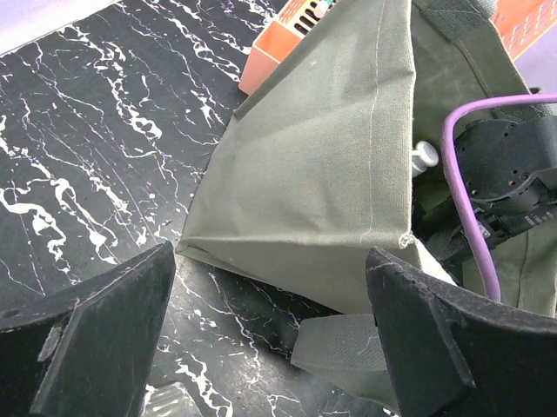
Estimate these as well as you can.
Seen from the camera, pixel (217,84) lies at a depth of 51 cm.
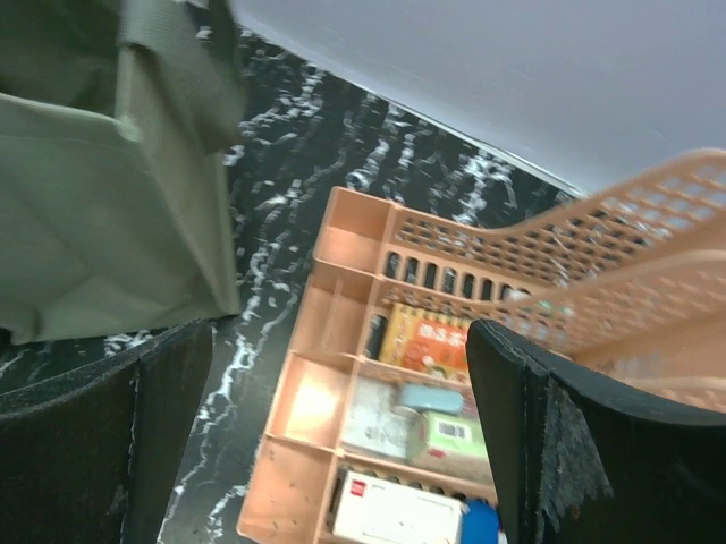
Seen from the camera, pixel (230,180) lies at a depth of 53 cm.
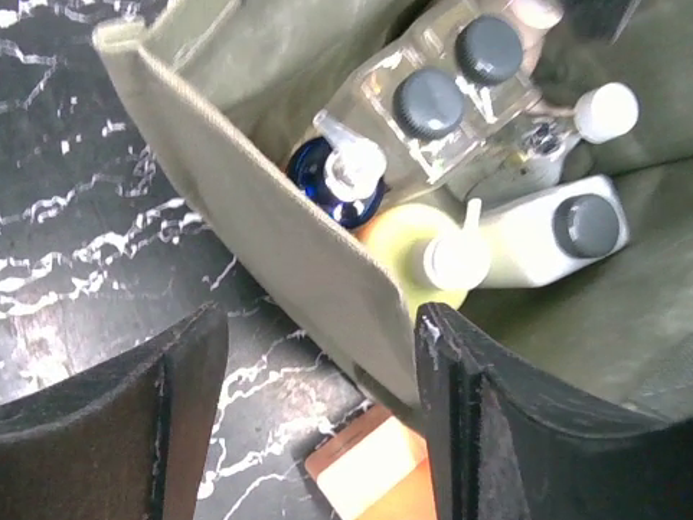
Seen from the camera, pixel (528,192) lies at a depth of 38 cm.
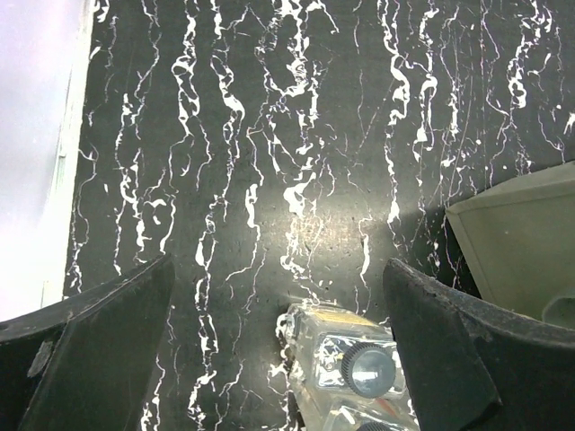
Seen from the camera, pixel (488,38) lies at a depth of 49 cm.
